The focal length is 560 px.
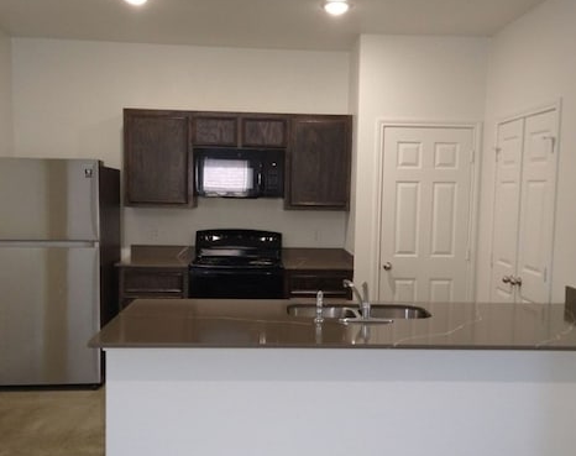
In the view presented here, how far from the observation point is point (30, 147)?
4.73 metres

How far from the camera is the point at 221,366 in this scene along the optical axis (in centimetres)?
232

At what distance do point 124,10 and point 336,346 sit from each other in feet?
9.38

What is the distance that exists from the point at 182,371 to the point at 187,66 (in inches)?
126

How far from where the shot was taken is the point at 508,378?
2.40 m

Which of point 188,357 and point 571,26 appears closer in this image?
point 188,357

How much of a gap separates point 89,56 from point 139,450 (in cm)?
354

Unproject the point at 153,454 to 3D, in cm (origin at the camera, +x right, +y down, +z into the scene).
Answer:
(-56, 94, 231)

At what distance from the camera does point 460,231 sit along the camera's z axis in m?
4.45

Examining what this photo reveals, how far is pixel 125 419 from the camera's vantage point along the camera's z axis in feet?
7.55

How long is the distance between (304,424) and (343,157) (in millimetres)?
2704

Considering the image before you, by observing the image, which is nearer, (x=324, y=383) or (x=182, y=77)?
(x=324, y=383)

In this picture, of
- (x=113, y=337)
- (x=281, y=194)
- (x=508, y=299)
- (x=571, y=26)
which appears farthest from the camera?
(x=281, y=194)

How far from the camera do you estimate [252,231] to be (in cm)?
484

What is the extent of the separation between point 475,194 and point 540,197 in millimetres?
978

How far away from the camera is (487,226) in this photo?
4.26 m

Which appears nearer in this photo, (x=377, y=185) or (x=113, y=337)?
(x=113, y=337)

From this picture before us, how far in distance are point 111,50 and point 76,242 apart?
177 centimetres

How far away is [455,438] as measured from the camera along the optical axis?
239 cm

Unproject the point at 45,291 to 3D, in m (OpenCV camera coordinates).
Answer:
(-1.73, 0.45, 3.97)

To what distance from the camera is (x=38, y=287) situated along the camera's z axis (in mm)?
3969

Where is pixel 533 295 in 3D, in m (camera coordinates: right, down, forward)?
(1.54, 0.43, 3.55)

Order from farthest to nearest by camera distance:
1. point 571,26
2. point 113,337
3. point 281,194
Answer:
point 281,194 > point 571,26 > point 113,337
